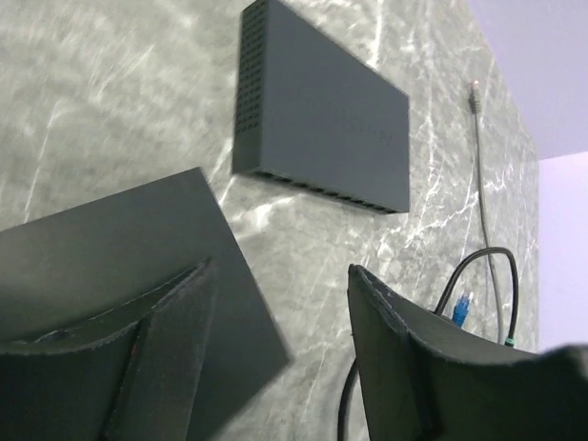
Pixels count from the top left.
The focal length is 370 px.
1. How far does the point at (x=185, y=203) lie from the point of view of this shot?
Approximately 16 cm.
2. Camera distance of the point at (x=188, y=32)?
Looks like 19 cm.
3. what is distance between the point at (x=131, y=43) and the point at (x=549, y=69)
Around 68 cm.
4. Q: distance between the point at (x=185, y=203) and the point at (x=75, y=340)?
Close to 9 cm.
